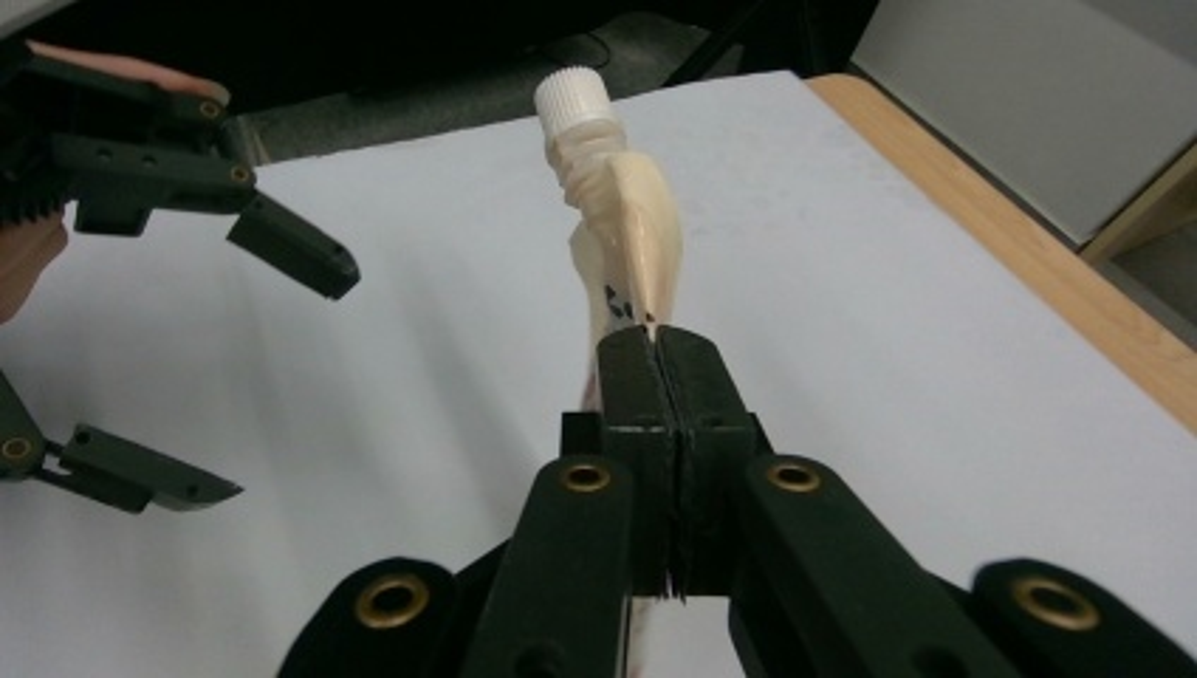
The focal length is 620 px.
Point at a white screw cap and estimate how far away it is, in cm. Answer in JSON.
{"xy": [571, 97], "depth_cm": 11.8}
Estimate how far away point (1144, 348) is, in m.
0.36
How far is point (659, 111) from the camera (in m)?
0.42
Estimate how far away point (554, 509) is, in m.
0.06
